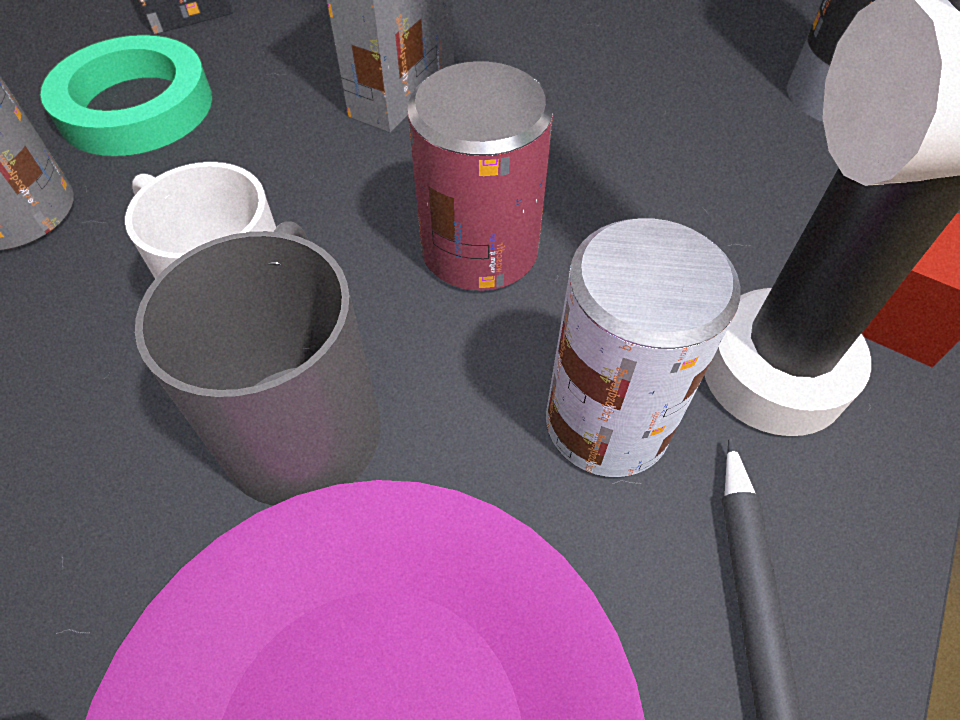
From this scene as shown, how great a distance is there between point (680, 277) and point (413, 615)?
18.6 cm

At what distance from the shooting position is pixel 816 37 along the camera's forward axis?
0.482 meters

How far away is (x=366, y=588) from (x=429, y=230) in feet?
0.640

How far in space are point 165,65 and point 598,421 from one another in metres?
0.448

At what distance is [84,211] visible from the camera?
452mm

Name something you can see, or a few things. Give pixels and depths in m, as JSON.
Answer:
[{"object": "can", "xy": [480, 172], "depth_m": 0.333}]

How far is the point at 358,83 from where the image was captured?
0.476 m

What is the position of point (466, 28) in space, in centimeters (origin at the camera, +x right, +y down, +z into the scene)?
(-1.1, -28.2, 57.6)

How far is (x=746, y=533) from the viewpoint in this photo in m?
0.312

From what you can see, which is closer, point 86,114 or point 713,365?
point 713,365

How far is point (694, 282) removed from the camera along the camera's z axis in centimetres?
25.9

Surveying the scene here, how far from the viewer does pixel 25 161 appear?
0.402 meters

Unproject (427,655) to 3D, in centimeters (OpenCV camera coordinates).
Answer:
(-2.3, 12.8, 29.4)

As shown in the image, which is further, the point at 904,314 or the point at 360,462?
the point at 904,314

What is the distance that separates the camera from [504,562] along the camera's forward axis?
306mm

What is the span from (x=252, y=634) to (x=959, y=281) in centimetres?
38.2

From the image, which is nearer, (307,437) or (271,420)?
(271,420)

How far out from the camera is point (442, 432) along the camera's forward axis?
1.180 feet
